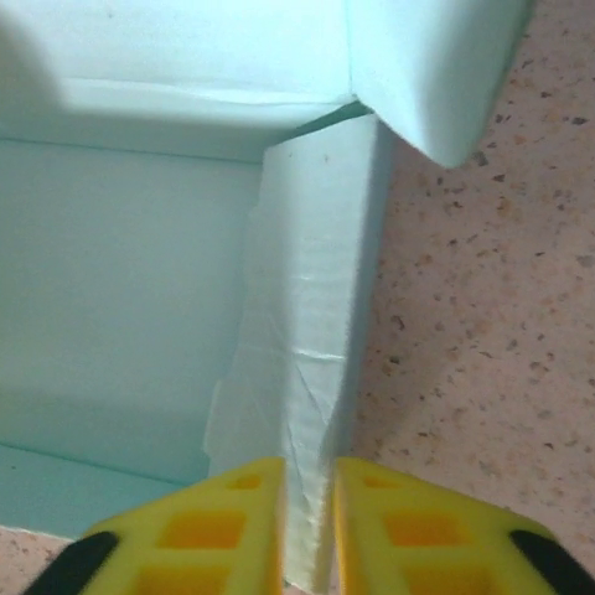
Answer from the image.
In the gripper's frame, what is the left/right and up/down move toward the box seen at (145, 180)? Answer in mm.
Move 52mm left and 39mm up.

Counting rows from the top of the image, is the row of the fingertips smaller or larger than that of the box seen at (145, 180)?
The row number is larger for the fingertips.

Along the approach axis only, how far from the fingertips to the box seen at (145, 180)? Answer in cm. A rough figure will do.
It's 9cm.

